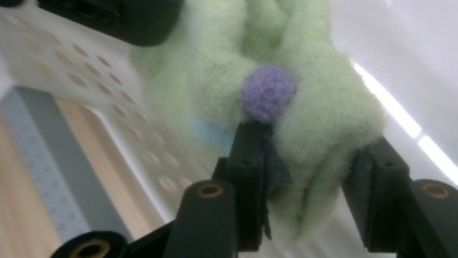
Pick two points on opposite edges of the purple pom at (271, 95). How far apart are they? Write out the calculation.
True span: about 1.2 cm
Endpoints: (251, 75), (284, 109)
Span in the image = sqrt((284 - 251)^2 + (109 - 75)^2) = 47 px
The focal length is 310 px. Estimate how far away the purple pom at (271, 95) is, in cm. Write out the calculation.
Depth = focal length * true span / span in the image = 310 * 1.2 / 47 = 7.9 cm
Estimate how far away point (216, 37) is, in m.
0.08
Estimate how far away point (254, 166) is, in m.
0.07
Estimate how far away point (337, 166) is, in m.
0.08
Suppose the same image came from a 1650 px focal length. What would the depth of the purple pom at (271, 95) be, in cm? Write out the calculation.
Depth = focal length * true span / span in the image = 1650 * 1.2 / 47 = 42.1 cm
